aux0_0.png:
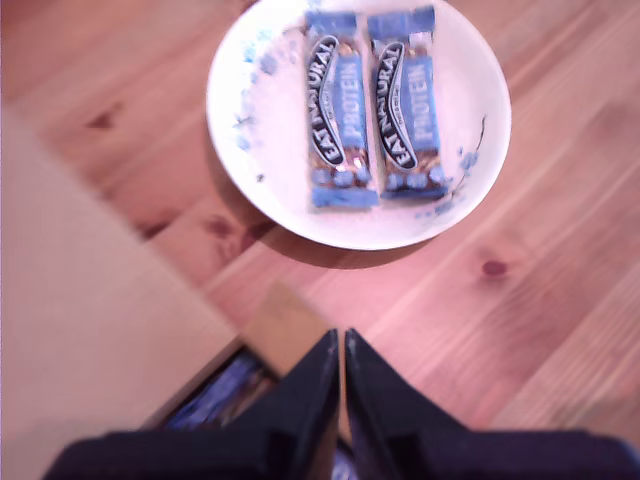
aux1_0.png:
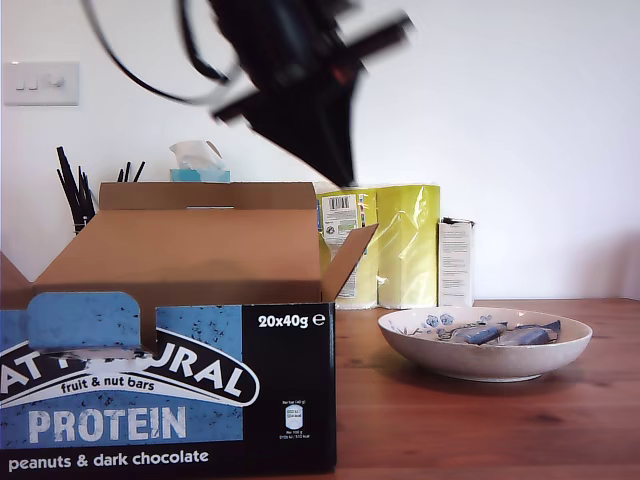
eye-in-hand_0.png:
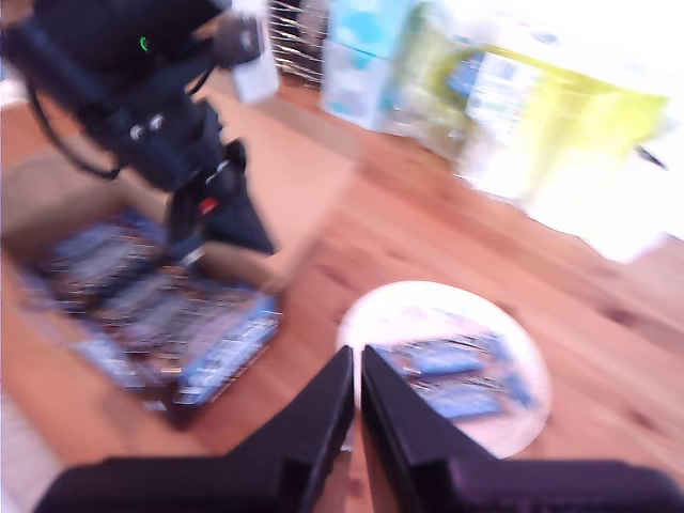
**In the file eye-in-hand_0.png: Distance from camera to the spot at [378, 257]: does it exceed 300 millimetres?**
yep

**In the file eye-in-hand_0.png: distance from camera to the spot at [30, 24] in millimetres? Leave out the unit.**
220

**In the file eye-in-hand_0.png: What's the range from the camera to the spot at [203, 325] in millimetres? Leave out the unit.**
429

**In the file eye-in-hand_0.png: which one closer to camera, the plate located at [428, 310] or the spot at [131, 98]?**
spot at [131, 98]

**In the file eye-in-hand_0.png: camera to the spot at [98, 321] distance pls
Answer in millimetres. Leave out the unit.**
454

